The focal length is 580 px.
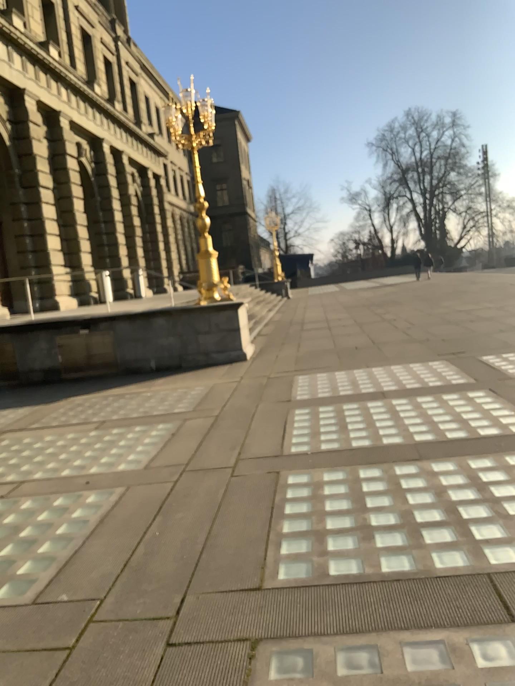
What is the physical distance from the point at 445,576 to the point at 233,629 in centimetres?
106

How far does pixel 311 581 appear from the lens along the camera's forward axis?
291cm

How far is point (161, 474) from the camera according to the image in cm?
472

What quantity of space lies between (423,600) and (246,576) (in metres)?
0.91

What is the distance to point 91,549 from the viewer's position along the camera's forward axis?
3.55 meters

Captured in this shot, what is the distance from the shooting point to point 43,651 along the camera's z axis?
2.60 metres

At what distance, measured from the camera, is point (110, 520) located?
3.95 meters

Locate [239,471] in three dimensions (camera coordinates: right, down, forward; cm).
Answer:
(-14, 108, 456)

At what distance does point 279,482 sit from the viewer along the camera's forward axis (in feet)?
14.0

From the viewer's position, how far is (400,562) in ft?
9.84

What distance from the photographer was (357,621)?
2.54 m

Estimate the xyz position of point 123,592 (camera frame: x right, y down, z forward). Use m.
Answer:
(-0.70, 1.35, 3.02)

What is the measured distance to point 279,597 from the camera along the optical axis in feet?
9.18

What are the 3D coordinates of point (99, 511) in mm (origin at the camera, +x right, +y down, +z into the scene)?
(-1119, 1257, 4109)
